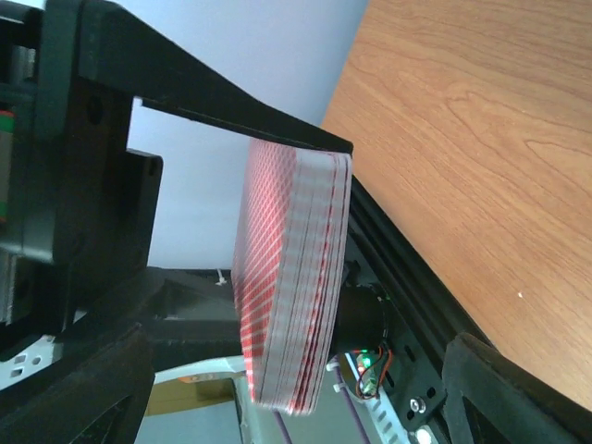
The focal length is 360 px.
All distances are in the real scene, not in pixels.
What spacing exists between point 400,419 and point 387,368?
43 mm

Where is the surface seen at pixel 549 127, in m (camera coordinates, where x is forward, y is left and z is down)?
(0.228, -0.161, -0.060)

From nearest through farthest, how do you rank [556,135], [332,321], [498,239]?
[332,321] < [556,135] < [498,239]

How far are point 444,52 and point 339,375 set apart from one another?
348 mm

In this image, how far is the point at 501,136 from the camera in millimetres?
257

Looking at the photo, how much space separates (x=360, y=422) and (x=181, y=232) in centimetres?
40.0

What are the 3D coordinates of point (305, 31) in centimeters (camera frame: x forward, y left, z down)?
(46.2, -1.2, -24.3)

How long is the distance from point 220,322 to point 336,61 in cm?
45.8

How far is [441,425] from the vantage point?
28.8 centimetres

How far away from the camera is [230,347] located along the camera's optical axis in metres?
0.120

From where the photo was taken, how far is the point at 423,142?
32.8cm

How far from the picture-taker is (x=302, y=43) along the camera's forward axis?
0.470 meters

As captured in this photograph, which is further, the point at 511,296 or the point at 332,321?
the point at 511,296

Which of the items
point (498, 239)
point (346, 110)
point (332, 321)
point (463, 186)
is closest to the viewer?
point (332, 321)

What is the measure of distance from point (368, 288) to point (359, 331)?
48mm

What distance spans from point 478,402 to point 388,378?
0.291 metres

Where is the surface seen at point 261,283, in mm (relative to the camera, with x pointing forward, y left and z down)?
(97, 9, 17)

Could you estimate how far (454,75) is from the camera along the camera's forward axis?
30.1 centimetres

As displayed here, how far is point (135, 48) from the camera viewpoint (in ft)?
0.291

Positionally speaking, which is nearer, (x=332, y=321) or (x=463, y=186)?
(x=332, y=321)

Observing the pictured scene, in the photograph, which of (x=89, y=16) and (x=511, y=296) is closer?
(x=89, y=16)

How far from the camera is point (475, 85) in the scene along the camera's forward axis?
0.280m

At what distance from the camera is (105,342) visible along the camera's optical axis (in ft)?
0.250
